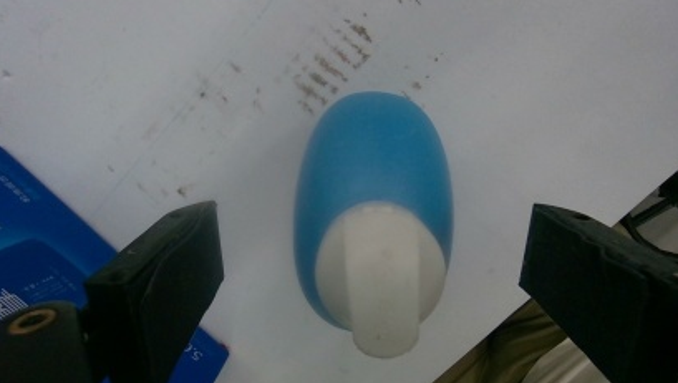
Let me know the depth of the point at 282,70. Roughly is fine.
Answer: Looks like 10 in.
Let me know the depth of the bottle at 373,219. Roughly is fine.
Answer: Looks like 4 in.
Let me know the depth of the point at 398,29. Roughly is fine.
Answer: Looks like 10 in.
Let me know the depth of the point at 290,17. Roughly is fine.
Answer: Looks like 10 in.
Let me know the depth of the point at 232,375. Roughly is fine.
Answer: Looks like 12 in.
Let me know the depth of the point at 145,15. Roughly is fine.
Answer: Looks like 10 in.
